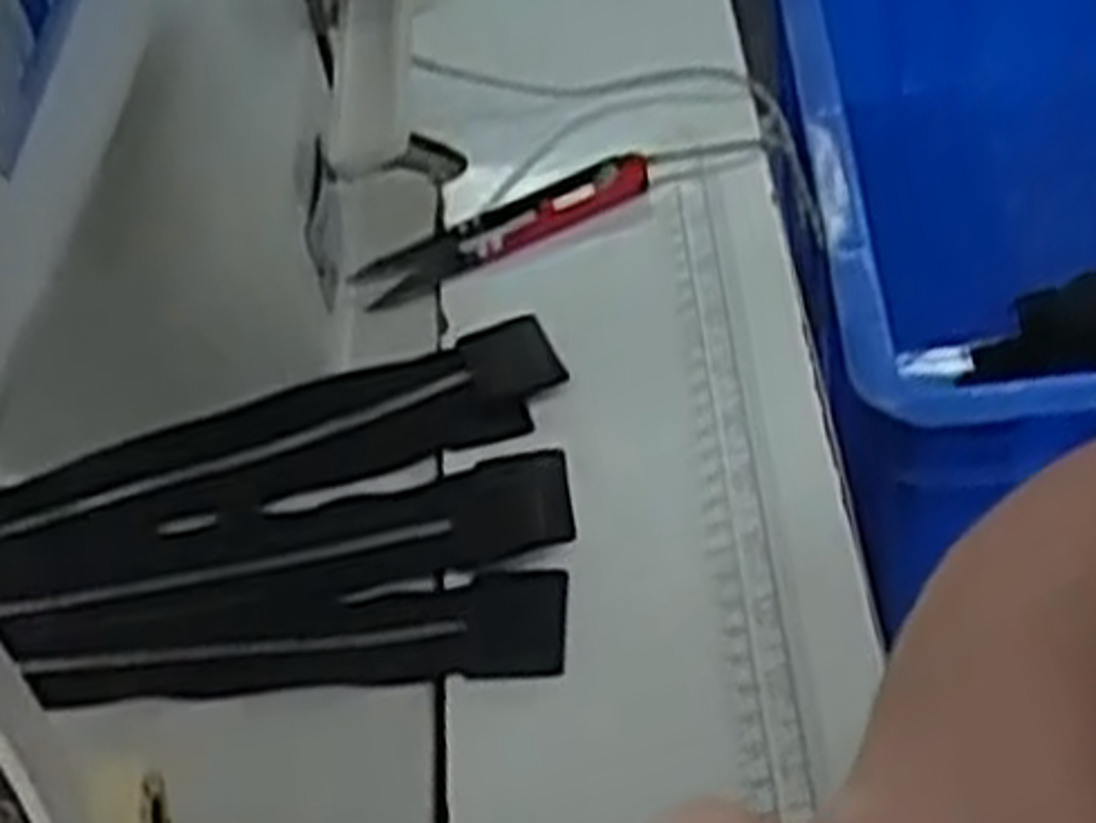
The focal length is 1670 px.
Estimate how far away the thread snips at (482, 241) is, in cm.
54.3
